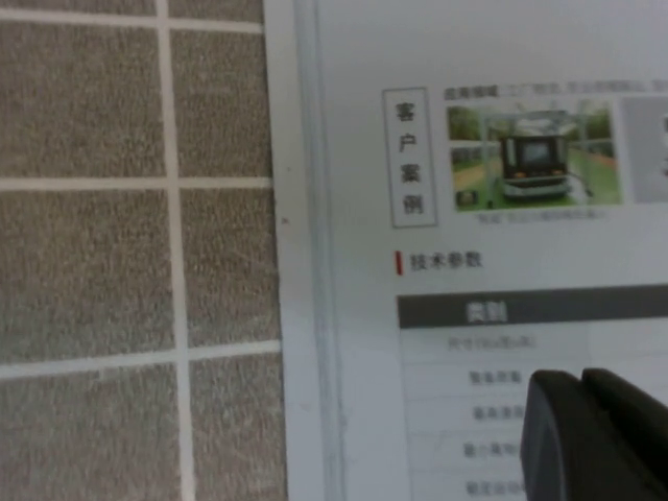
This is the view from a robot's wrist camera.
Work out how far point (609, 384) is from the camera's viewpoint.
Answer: 104 mm.
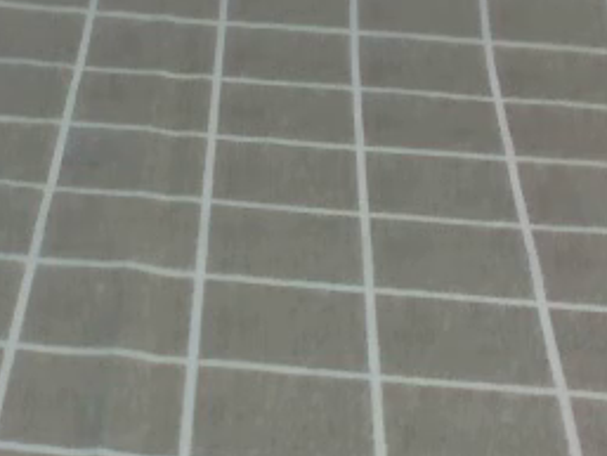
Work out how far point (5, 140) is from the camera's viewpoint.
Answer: 460 mm.
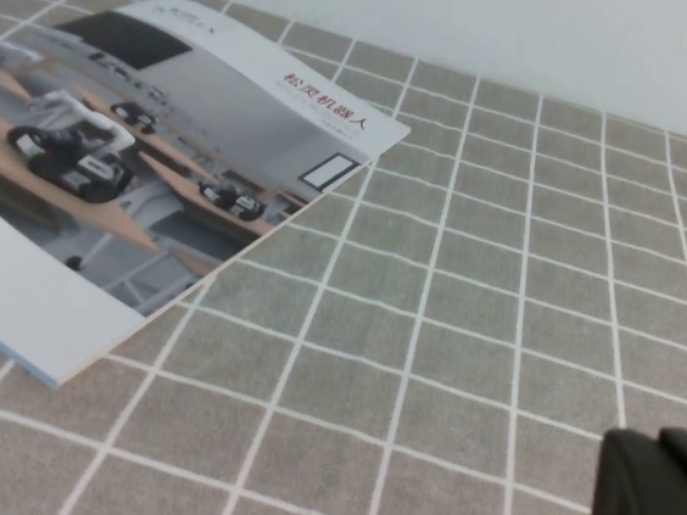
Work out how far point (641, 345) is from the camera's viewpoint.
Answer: 374 mm.
